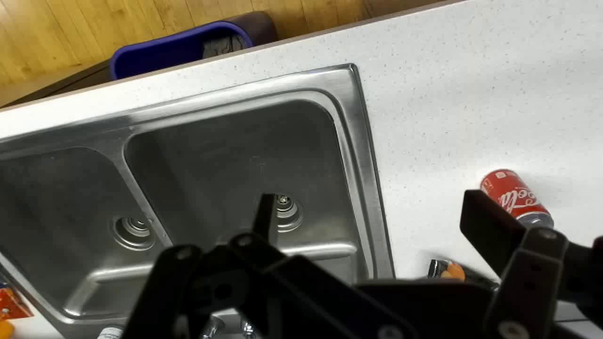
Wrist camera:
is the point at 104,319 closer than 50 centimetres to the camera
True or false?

False

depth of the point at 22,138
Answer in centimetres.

I'd estimate 57.1 centimetres.

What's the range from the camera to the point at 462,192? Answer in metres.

Approximately 0.543 metres.

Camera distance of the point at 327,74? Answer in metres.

0.464 metres from the camera.

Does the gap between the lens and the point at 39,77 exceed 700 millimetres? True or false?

True

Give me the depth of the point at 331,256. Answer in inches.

It's roughly 30.5 inches from the lens.

